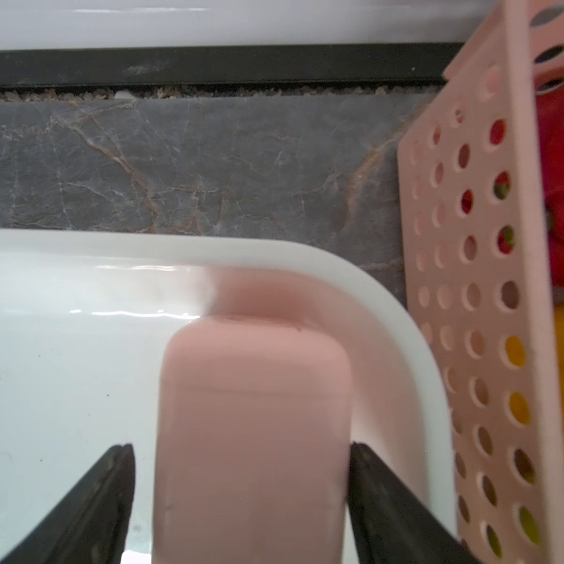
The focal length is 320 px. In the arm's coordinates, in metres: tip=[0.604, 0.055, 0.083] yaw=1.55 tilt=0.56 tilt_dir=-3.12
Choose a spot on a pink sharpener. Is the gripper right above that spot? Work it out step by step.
Pink sharpener: pixel (250, 430)
Going straight down, the gripper lands at: (240, 460)
Error right in the picture ≈ 0.003 m
Error up in the picture ≈ 0.014 m
Picture right, in the arm's axes = (cos(yaw), sin(yaw)) = (cos(1.55), sin(1.55)) = (0.021, 1.000)
Picture up, in the arm's axes = (-sin(yaw), cos(yaw)) = (-1.000, 0.021)
Move = error right × picture right + error up × picture up = 0.003 × (0.021, 1.000) + 0.014 × (-1.000, 0.021) = (-0.014, 0.003) m
Target = tip + move = (0.604, 0.055) + (-0.014, 0.003) = (0.590, 0.058) m
Distance to move = √((-0.014)² + 0.003²) = 0.014 m
Lined up (within 0.02 m)? 0.014 < 0.02, so yes
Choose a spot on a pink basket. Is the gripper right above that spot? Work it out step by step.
Pink basket: pixel (480, 302)
Going straight down, the gripper lands at: (240, 460)
Error right in the picture ≈ 0.079 m
Error up in the picture ≈ 0.046 m
Picture right, in the arm's axes = (cos(yaw), sin(yaw)) = (cos(1.55), sin(1.55)) = (0.021, 1.000)
Picture up, in the arm's axes = (-sin(yaw), cos(yaw)) = (-1.000, 0.021)
Move = error right × picture right + error up × picture up = 0.079 × (0.021, 1.000) + 0.046 × (-1.000, 0.021) = (-0.044, 0.080) m
Target = tip + move = (0.604, 0.055) + (-0.044, 0.080) = (0.560, 0.135) m
Distance to move = √((-0.044)² + 0.080²) = 0.091 m
Lined up (within 0.02 m)? 0.091 ≥ 0.02, so no
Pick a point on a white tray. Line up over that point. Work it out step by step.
White tray: pixel (42, 239)
Going straight down, the gripper lands at: (240, 460)
Error right in the picture ≈ -0.059 m
Error up in the picture ≈ 0.062 m
Picture right, in the arm's axes = (cos(yaw), sin(yaw)) = (cos(1.55), sin(1.55)) = (0.021, 1.000)
Picture up, in the arm's axes = (-sin(yaw), cos(yaw)) = (-1.000, 0.021)
Move = error right × picture right + error up × picture up = -0.059 × (0.021, 1.000) + 0.062 × (-1.000, 0.021) = (-0.063, -0.058) m
Target = tip + move = (0.604, 0.055) + (-0.063, -0.058) = (0.541, -0.003) m
Distance to move = √((-0.063)² + (-0.058)²) = 0.086 m
Lined up before the move (within 0.02 m)? 0.086 ≥ 0.02, so no
